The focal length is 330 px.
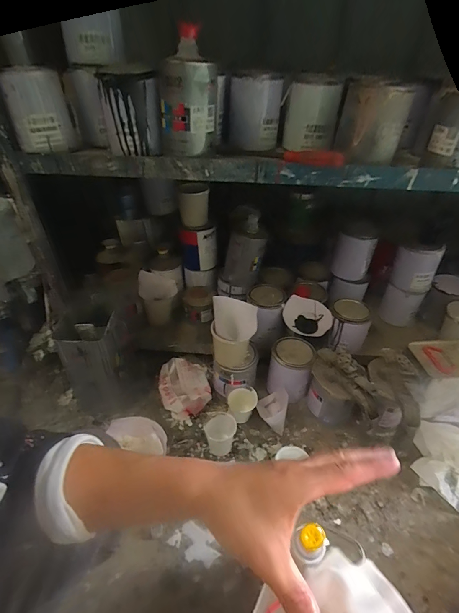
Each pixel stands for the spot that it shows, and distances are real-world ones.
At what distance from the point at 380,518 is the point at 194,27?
0.932 m

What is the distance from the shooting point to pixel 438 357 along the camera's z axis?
758 mm

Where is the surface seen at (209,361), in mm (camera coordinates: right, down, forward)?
(-55, 151, 909)

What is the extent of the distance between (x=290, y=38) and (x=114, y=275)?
878mm

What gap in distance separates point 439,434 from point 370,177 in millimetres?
583

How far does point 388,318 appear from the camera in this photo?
1.020 meters

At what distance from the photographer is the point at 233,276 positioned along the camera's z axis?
0.912m

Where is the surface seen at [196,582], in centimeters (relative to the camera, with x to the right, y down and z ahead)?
(-5.6, 46.8, 56.0)

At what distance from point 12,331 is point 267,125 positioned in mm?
648

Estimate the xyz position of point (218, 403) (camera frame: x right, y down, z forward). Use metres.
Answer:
(-0.028, 0.241, 0.818)

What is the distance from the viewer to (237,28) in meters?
0.675

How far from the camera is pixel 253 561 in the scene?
0.225 meters

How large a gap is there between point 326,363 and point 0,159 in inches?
29.76

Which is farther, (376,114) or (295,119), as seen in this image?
(295,119)

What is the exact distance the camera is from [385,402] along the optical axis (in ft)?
2.361

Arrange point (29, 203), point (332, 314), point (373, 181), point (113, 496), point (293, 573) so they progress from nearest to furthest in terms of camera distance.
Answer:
point (293, 573) → point (113, 496) → point (373, 181) → point (29, 203) → point (332, 314)

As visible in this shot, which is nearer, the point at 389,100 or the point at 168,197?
the point at 389,100

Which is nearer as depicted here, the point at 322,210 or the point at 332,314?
the point at 332,314

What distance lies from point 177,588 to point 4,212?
68.9 centimetres

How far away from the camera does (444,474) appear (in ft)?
2.198

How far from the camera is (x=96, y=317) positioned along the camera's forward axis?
82.8 centimetres

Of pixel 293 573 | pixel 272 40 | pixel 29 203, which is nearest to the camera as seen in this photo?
pixel 293 573

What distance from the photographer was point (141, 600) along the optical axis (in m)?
0.545
